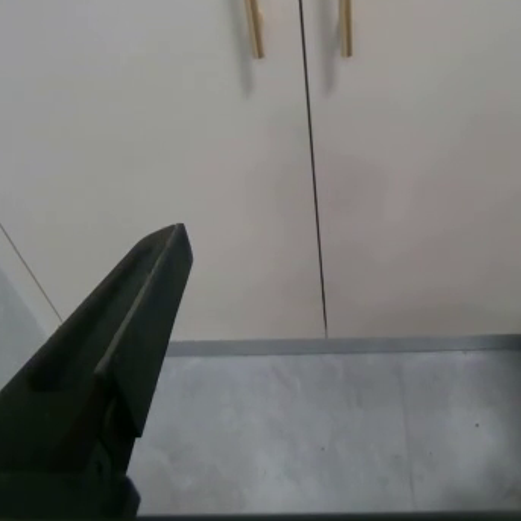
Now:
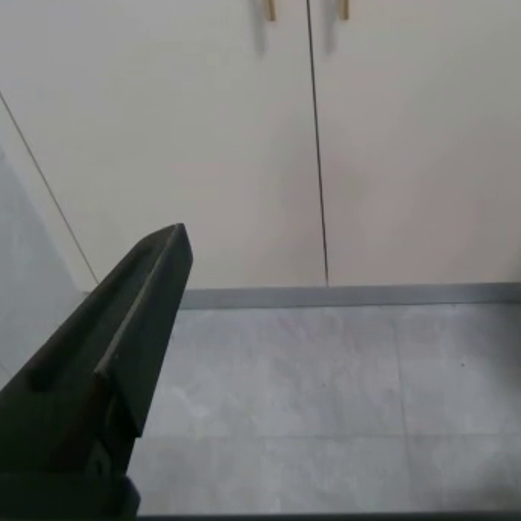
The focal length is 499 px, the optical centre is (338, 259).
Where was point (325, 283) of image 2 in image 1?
[323, 334]
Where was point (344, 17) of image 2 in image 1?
[345, 54]
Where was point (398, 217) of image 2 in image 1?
[407, 268]
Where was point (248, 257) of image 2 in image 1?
[237, 309]
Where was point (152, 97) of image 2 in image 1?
[121, 142]
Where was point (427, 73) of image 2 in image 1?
[444, 115]
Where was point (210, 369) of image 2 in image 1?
[196, 429]
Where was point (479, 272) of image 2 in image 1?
[496, 323]
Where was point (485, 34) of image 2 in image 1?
[514, 70]
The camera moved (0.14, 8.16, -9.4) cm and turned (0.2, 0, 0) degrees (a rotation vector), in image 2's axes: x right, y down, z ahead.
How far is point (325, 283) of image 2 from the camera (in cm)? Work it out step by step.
Match in image 1: (323, 334)
Lens distortion: small
Corrected for the turn = (323, 334) rotated by (-0.2, 0, 0) degrees = (323, 336)
Disparity in y = 336 − 283 = 53 px
Pixels from centre = 336 − 259 = 77 px
Depth = (focal length × move down − pixels from centre × move ahead) / disparity = (499 × 8.16 − 77 × (-9.4)) / 53 = (4071.84 − (-723.8)) / 53 = 4795.64 / 53 = 90.5 cm
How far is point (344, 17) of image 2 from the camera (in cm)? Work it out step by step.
Match in image 1: (345, 54)
Lens distortion: small
Corrected for the turn = (345, 54) rotated by (-0.2, 0, 0) degrees = (345, 56)
Disparity in y = 56 − 17 = 39 px
Pixels from centre = 56 − 259 = -203 px
Depth = (focal length × move down − pixels from centre × move ahead) / disparity = (499 × 8.16 − (-203) × (-9.4)) / 39 = (4071.84 − 1908.2) / 39 = 2163.64 / 39 = 55.5 cm
